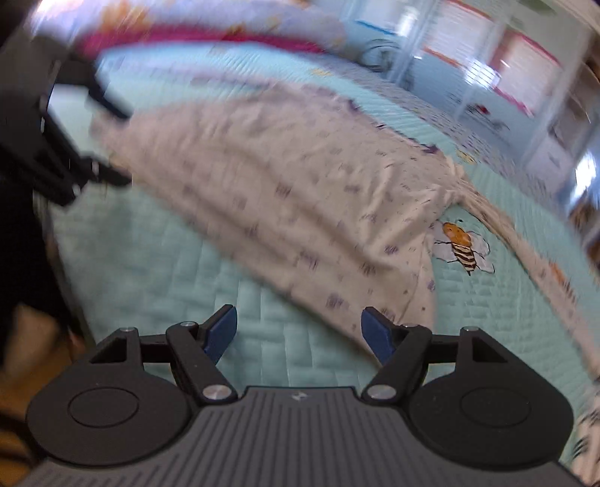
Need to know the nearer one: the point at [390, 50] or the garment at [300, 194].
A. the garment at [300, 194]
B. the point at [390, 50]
A. the garment at [300, 194]
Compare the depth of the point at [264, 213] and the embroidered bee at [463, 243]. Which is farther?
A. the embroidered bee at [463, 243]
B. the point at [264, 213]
A. the embroidered bee at [463, 243]
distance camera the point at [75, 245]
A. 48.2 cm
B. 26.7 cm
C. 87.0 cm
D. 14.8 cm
D. 14.8 cm
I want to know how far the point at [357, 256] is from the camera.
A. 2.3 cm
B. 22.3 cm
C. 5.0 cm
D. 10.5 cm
B. 22.3 cm
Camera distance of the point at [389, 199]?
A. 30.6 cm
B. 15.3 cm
A. 30.6 cm
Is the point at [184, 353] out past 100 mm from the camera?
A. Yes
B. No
B. No
